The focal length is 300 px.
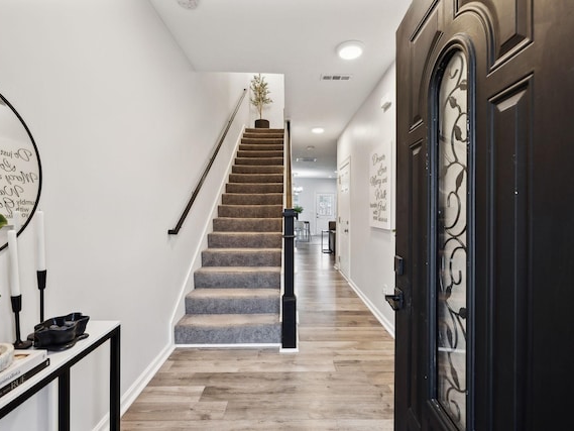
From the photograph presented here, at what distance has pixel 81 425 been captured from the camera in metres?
1.42

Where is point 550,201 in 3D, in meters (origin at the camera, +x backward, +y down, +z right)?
(-0.52, -0.03, 0.47)

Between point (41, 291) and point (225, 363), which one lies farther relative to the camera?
point (225, 363)

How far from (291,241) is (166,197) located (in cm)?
106

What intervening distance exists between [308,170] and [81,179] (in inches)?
371

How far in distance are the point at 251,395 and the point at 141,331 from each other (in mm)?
838

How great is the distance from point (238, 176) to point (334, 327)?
282 centimetres

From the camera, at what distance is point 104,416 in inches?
62.4

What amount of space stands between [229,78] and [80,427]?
15.3 ft

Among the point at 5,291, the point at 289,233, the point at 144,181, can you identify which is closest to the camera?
the point at 5,291

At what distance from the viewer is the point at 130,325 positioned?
187 cm

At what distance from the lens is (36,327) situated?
3.51ft

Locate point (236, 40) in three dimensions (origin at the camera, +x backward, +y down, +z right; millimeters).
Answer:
(-2373, -1380, -396)

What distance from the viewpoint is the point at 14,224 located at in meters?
1.08

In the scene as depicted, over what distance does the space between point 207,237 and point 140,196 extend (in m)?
1.61

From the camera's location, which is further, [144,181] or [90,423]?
[144,181]

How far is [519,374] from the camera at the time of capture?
59cm

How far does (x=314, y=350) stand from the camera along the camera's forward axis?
2498mm

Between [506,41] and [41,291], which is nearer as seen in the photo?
[506,41]

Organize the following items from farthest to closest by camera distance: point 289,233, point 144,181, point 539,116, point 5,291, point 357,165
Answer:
point 357,165
point 289,233
point 144,181
point 5,291
point 539,116

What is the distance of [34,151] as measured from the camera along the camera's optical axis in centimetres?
117

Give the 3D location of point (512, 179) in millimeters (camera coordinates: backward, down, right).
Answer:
(-605, -75, 464)

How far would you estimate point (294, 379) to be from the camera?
2.09 m
